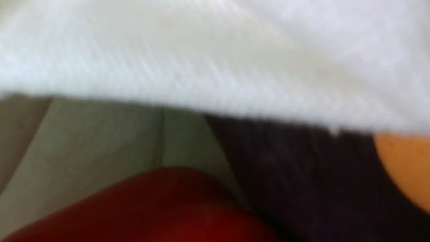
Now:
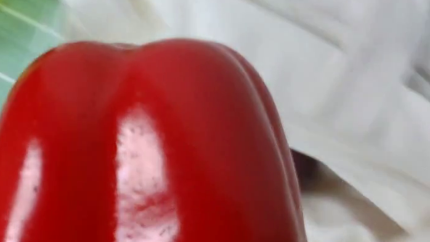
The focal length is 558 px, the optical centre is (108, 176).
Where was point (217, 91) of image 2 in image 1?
moved
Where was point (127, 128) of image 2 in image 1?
moved
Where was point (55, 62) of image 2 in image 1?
moved
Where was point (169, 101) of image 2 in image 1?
moved
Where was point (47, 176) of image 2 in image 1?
moved
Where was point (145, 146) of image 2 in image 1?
moved
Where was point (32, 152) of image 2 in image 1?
moved
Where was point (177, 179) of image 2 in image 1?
moved
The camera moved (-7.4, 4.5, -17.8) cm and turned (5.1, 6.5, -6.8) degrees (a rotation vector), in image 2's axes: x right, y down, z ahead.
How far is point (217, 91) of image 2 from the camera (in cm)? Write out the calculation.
Same point in image 1: it moved, so can't triangulate
Estimated depth: about 9.6 cm
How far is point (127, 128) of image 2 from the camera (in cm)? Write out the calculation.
Same point in image 1: it moved, so can't triangulate
Estimated depth: about 9.5 cm
